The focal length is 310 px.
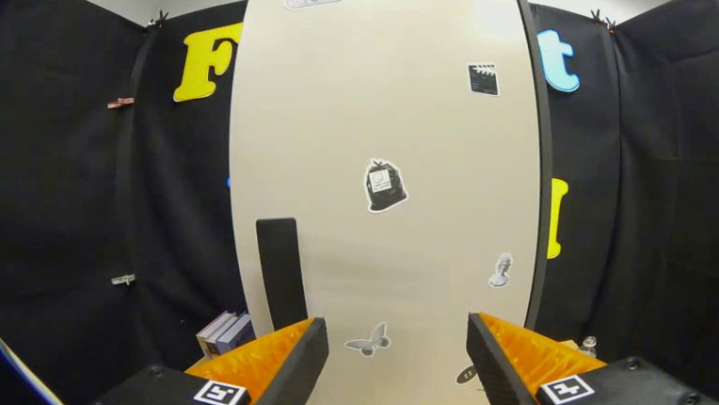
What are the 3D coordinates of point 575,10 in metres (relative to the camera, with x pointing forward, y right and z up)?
(0.725, 0.792, 0.838)

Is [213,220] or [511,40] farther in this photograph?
[213,220]

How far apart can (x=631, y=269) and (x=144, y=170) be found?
1652mm

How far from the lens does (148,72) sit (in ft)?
2.67

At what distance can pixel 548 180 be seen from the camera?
12.46 inches

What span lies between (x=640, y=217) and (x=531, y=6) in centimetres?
92.8

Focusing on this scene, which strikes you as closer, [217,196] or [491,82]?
[491,82]

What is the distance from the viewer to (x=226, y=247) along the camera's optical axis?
855mm

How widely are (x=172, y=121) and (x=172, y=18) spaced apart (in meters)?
0.50

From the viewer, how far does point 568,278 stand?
847 mm

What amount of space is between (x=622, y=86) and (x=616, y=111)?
12.1cm

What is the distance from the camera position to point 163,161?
32.72 inches

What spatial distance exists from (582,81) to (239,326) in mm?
1266

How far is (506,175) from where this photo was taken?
0.996ft

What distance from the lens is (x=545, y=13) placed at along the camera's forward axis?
743mm

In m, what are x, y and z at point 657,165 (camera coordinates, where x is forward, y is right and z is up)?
(0.610, 0.909, 0.121)

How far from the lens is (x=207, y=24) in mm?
783

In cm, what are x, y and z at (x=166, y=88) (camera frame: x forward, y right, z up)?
(81.7, -66.3, 42.0)

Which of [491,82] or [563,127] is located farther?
[563,127]

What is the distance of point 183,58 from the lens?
2.629 ft

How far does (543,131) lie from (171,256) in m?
1.04
